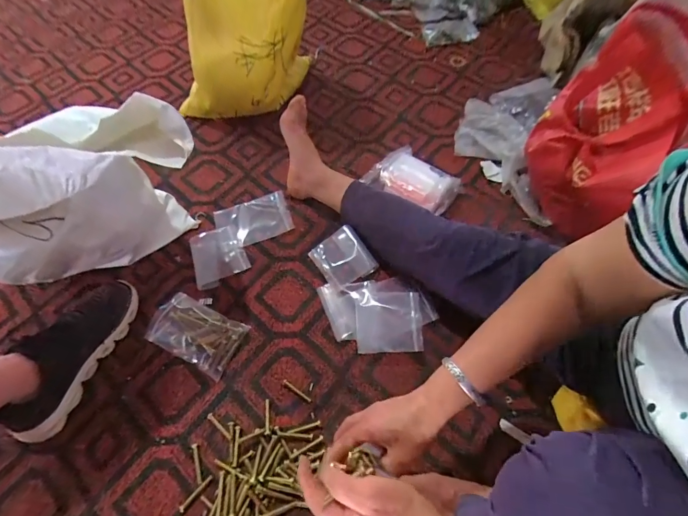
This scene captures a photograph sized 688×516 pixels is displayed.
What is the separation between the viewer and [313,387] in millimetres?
549

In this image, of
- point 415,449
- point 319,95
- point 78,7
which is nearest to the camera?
point 415,449

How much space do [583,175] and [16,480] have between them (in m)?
0.999

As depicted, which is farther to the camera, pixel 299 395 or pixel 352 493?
pixel 299 395

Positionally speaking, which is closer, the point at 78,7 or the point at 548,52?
the point at 548,52

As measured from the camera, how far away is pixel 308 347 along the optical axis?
57.6 centimetres

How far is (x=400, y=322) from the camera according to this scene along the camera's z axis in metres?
0.571

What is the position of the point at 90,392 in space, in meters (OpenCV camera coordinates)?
(-0.406, 0.216, 0.551)

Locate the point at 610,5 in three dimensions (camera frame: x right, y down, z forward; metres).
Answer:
(0.568, -0.539, 0.736)

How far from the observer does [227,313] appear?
1.971ft

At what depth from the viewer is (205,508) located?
0.473 metres

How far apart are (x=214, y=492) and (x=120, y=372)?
0.247 meters

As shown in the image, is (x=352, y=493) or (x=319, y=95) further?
(x=319, y=95)

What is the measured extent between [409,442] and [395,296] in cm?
26.8

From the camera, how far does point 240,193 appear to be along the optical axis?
730mm

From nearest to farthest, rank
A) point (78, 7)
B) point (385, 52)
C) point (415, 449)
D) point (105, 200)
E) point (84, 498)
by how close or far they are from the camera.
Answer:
point (415, 449)
point (84, 498)
point (105, 200)
point (385, 52)
point (78, 7)

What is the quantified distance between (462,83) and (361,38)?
33.1 cm

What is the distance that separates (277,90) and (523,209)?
0.634m

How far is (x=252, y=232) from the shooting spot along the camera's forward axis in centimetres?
68.8

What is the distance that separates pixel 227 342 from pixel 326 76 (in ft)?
2.381

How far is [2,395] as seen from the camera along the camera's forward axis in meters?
0.463

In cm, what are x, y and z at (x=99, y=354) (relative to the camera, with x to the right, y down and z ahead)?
(-40.2, 15.8, 56.5)

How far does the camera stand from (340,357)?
0.572 meters
